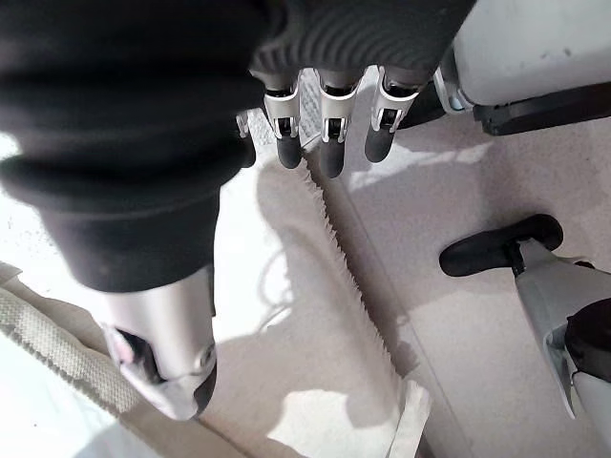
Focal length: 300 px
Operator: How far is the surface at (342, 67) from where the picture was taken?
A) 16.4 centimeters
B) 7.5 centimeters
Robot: B
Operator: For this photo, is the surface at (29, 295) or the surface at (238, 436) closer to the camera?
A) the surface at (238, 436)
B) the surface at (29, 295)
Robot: B
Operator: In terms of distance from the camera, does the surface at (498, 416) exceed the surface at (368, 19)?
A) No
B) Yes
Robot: B
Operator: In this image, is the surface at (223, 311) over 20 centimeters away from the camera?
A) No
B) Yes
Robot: B
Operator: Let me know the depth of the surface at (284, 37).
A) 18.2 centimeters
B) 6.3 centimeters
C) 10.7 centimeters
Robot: B
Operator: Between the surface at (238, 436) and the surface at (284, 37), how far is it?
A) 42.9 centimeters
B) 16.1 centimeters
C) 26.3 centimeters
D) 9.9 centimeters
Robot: A
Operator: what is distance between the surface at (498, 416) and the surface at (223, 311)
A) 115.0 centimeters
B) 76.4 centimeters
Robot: B
